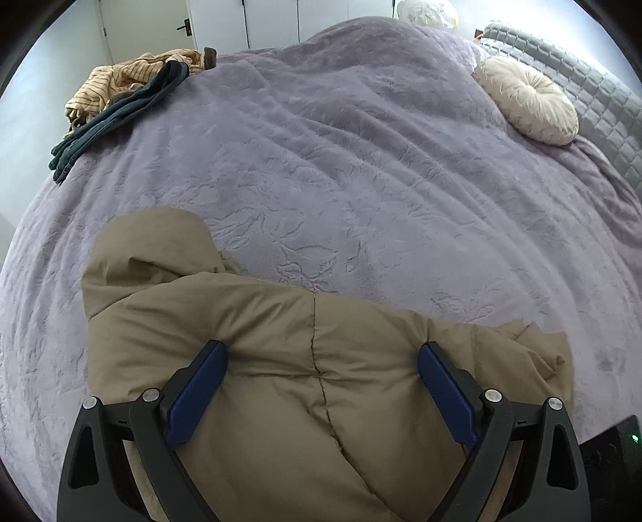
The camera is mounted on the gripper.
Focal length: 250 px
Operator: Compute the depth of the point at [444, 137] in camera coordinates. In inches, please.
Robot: About 13.5 in
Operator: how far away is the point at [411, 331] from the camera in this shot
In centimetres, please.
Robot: About 12.9 cm
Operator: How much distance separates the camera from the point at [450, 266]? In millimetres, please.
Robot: About 226 mm
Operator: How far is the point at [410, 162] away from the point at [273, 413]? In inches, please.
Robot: About 13.3 in
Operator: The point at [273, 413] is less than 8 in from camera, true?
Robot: Yes
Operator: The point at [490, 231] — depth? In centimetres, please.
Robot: About 25.6 cm
